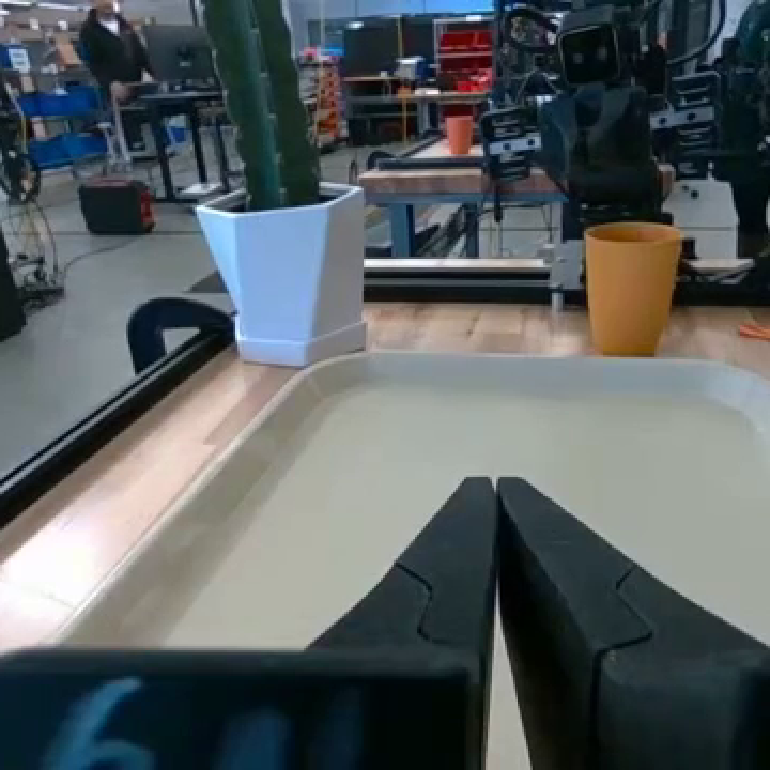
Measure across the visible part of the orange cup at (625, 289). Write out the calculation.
Real size ≈ 7.0 cm
Edges: (587, 289), (672, 289)
Apparent size = 672 − 587 = 85 px
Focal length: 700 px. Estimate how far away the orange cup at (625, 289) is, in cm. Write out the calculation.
Depth = focal length × real size / apparent size = 700 × 7.0 / 85 = 57.6 cm
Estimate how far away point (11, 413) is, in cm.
262.0
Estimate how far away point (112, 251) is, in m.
4.913
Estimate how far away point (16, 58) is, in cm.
446.1
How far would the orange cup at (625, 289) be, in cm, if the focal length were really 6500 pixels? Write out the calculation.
Depth = focal length × real size / apparent size = 6500 × 7.0 / 85 = 535.3 cm
